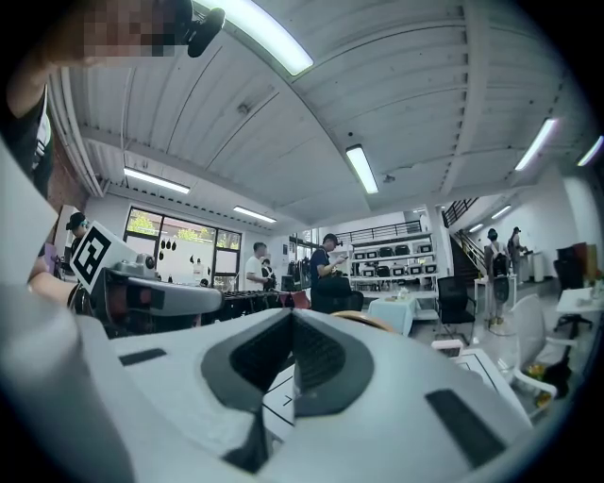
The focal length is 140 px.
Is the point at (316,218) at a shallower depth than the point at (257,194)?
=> no
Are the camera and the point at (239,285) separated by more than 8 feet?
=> yes
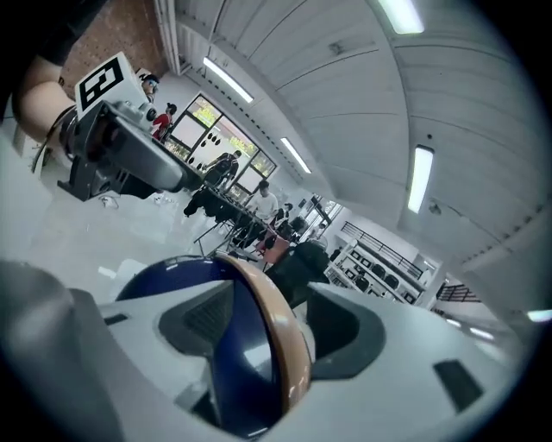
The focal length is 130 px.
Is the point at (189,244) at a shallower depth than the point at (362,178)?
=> yes
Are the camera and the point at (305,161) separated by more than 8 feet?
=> yes
